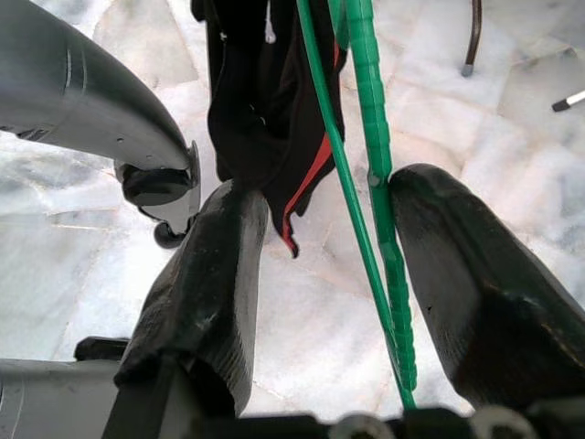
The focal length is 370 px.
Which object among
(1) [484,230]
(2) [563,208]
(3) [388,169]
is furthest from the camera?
(2) [563,208]

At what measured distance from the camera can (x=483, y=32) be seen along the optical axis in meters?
1.032

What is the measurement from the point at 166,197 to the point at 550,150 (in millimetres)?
974

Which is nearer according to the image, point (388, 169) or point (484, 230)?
point (484, 230)

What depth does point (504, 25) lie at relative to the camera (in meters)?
1.048

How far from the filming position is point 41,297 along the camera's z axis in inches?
30.06

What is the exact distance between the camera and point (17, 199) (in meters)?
0.815

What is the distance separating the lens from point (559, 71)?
3.360ft

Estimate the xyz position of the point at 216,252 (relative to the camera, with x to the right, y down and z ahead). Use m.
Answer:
(-0.013, 0.007, 0.065)

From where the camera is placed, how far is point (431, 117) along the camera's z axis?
0.950 m

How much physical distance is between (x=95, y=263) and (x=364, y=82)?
838 mm

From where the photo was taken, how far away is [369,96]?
0.082 meters

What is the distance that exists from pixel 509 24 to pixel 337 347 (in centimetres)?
101.3

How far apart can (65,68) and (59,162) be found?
676 mm

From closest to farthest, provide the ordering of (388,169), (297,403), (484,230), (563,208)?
(484,230) → (388,169) → (297,403) → (563,208)

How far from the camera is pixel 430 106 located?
3.143ft

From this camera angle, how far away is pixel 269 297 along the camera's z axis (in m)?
0.796

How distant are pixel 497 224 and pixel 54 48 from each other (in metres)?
0.313

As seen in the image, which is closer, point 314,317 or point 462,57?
point 314,317

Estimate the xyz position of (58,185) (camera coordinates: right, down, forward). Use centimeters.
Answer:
(-52.6, -6.9, 82.9)

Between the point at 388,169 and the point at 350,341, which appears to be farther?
the point at 350,341

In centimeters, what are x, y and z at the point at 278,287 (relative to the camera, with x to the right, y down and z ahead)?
(-3.0, 15.6, 80.3)

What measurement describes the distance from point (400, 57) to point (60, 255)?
3.153 ft
